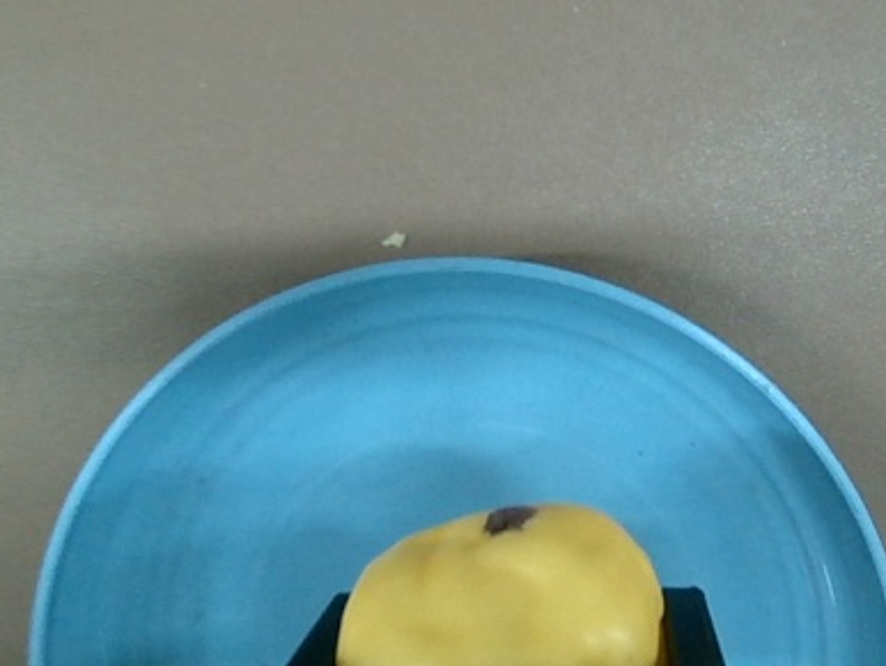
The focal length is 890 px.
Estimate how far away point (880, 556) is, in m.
0.187
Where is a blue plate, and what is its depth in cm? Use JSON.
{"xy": [398, 398], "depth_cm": 21.0}
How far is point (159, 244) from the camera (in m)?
0.217
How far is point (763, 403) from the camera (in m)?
0.192
